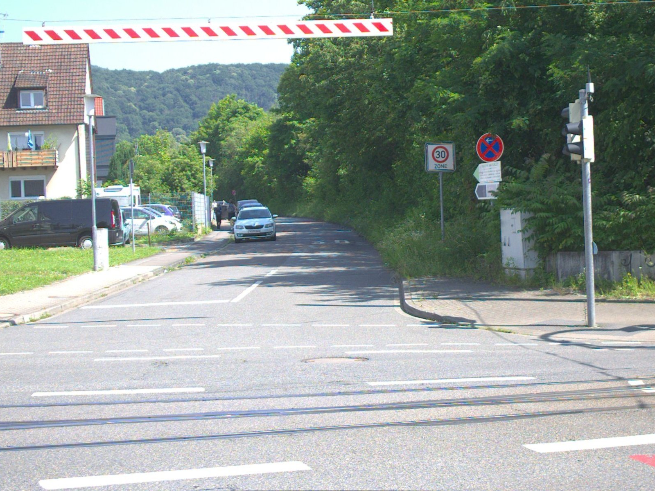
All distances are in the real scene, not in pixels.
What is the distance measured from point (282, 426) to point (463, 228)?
2228 centimetres

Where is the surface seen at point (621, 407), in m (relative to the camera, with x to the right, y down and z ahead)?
(2.18, 1.19, 10.41)

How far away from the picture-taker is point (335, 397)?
447 inches

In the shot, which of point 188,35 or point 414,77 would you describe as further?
point 414,77

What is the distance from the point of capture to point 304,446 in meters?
8.88

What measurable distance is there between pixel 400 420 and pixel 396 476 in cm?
210

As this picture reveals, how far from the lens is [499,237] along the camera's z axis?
1155 inches

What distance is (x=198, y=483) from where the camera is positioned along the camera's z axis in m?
7.83

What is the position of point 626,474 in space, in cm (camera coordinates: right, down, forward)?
(170, 129, 798)

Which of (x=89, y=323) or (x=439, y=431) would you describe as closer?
(x=439, y=431)

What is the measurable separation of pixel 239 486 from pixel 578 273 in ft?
56.5

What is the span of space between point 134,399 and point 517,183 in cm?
1850

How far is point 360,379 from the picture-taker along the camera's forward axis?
522 inches

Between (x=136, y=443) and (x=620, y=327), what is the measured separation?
38.0ft

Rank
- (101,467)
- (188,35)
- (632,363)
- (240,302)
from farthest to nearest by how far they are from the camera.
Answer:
(240,302)
(188,35)
(632,363)
(101,467)

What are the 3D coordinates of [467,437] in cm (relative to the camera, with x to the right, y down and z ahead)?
(92, 126, 925)

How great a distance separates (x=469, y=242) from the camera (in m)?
28.9

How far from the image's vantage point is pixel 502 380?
12.7 meters

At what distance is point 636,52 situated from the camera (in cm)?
2476

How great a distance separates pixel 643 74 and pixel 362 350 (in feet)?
30.4

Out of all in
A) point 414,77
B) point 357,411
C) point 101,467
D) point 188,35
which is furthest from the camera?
point 414,77

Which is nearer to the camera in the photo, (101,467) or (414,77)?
(101,467)

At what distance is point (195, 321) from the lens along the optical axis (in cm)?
2115
